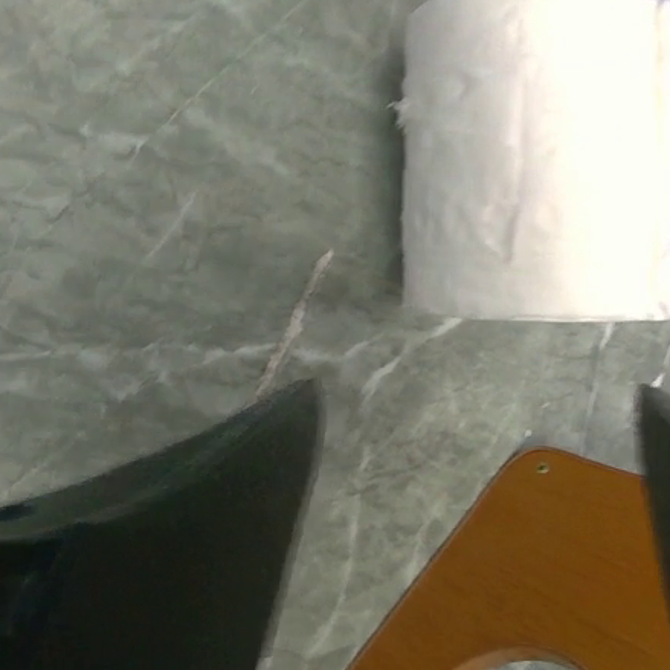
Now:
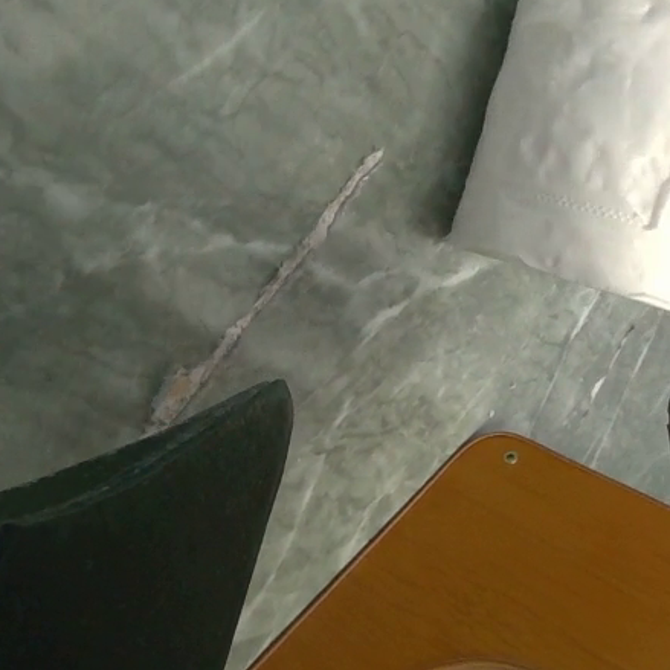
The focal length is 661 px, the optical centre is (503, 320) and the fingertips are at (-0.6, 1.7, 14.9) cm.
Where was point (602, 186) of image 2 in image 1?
[466, 237]
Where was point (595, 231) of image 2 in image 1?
[471, 274]
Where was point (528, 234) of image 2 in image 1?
[431, 289]
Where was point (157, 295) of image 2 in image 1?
[177, 402]
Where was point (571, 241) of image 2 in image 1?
[457, 287]
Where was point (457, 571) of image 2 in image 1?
[495, 575]
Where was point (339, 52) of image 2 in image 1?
[267, 194]
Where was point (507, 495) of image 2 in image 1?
[537, 502]
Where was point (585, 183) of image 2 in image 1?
[455, 239]
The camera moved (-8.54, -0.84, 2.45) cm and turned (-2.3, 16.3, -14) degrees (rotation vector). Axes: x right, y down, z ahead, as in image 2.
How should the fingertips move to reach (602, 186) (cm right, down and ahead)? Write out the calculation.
In image 1: (466, 237)
Lens distortion: small
Without the rotation = (466, 237) rotated by (2.3, -16.3, 14) degrees = (297, 174)
Shift in x = 297 - 602 = -305 px
Pixels from centre = 297 - 503 = -206 px
Depth = (focal length * move right - pixels from centre * move ahead) / shift = (661 * (-8.54) - (-206) * 2.45) / (-305) = (-5644.94 - (-504.7)) / (-305) = -5140.24 / (-305) = 16.9 cm
Right of the camera = (x - centre x) * depth / focal length = (602 - 503) * 16.9 / 661 = 2.5 cm
Down from the camera = (y - centre y) * depth / focal length = (186 - 320) * 16.9 / 661 = -3.4 cm
From the fingertips = (right, down, depth) - fingertips = (2.5, -3.4, 16.9) - (-0.6, 1.7, 14.9) = (3.1, -5.1, 2.0) cm
Between the fingers? no
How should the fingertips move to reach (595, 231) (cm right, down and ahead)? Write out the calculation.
In image 1: (471, 274)
Lens distortion: small
Without the rotation = (471, 274) rotated by (2.3, -16.3, 14) degrees = (293, 213)
Shift in x = 293 - 595 = -302 px
Pixels from centre = 293 - 503 = -210 px
Depth = (focal length * move right - pixels from centre * move ahead) / shift = (661 * (-8.54) - (-210) * 2.45) / (-302) = (-5644.94 - (-514.5)) / (-302) = -5130.44 / (-302) = 17.0 cm
Right of the camera = (x - centre x) * depth / focal length = (595 - 503) * 17.0 / 661 = 2.4 cm
Down from the camera = (y - centre y) * depth / focal length = (231 - 320) * 17.0 / 661 = -2.3 cm
From the fingertips = (right, down, depth) - fingertips = (2.4, -2.3, 17.0) - (-0.6, 1.7, 14.9) = (3.0, -4.0, 2.1) cm
Between the fingers? no
